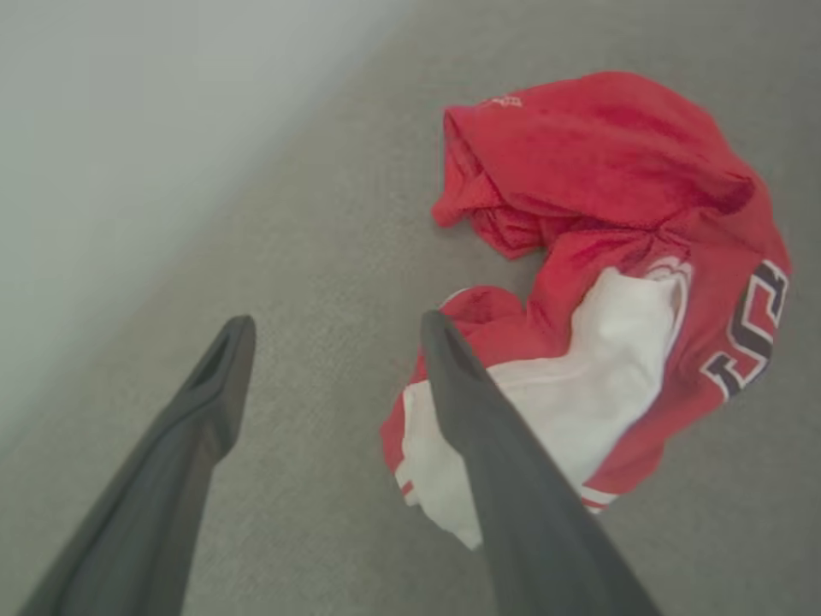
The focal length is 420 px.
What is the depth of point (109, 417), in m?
0.304
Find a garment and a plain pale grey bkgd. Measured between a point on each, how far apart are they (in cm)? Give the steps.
Garment: at (596, 174), depth ≈ 20.1 cm
Plain pale grey bkgd: at (759, 531), depth ≈ 18.2 cm
Gap across the image ≈ 18.3 cm
Depth gap = 20.1 − 18.2 = 1.9 cm
Total distance = √(gap across the image² + depth gap²) = √(18.3² + 1.9²) = 18.4 cm
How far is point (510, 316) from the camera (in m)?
0.229
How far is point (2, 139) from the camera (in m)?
0.335
